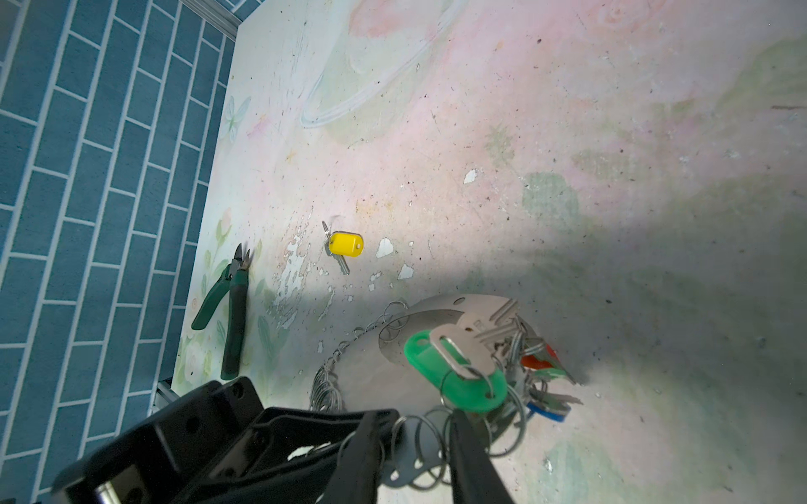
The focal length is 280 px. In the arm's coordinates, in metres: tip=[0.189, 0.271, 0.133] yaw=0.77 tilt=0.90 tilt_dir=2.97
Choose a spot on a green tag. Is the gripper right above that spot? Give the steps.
Green tag: at (466, 400)
Going straight down, the gripper lands at: (517, 377)
Offset right in the image: about 0.013 m (measured parallel to the ground, though from here the point appears left of the landing spot)
Offset up in the image: about 0.007 m (measured parallel to the ground, though from here the point appears below the landing spot)
Image right, in the arm's axes = (cos(yaw), sin(yaw)) = (cos(0.77), sin(0.77)) = (0.718, 0.696)
Image up, in the arm's axes = (-sin(yaw), cos(yaw)) = (-0.696, 0.718)
Move = offset right * image right + offset up * image up = 0.013 * (0.718, 0.696) + 0.007 * (-0.696, 0.718) = (0.004, 0.014) m
New position = tip + move = (0.189, 0.271) + (0.004, 0.014) = (0.193, 0.285) m
Length of the move = sqrt(0.004^2 + 0.014^2) = 0.015 m
Lined up (within 0.02 m)? 0.015 < 0.02, so yes
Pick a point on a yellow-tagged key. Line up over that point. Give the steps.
Yellow-tagged key: at (346, 244)
Going straight down, the gripper lands at: (517, 377)
Offset right in the image: about -0.166 m
Offset up in the image: about 0.113 m
Image right, in the arm's axes = (cos(yaw), sin(yaw)) = (cos(0.77), sin(0.77)) = (0.718, 0.696)
Image up, in the arm's axes = (-sin(yaw), cos(yaw)) = (-0.696, 0.718)
Move = offset right * image right + offset up * image up = -0.166 * (0.718, 0.696) + 0.113 * (-0.696, 0.718) = (-0.198, -0.034) m
New position = tip + move = (0.189, 0.271) + (-0.198, -0.034) = (-0.009, 0.237) m
Length of the move = sqrt((-0.198)^2 + (-0.034)^2) = 0.201 m
Lined up already (within 0.02 m)? 0.201 >= 0.02, so no
